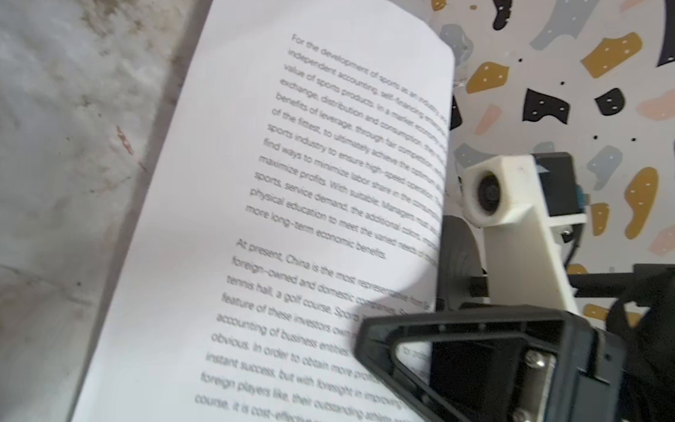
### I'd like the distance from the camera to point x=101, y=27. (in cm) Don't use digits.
Thirteen centimetres.

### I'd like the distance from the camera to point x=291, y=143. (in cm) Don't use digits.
Sixteen centimetres.

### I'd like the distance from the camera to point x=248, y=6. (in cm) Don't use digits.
Seventeen centimetres.

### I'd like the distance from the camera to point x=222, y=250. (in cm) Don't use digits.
Fourteen centimetres.

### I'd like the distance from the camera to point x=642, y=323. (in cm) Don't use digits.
Twenty-one centimetres.

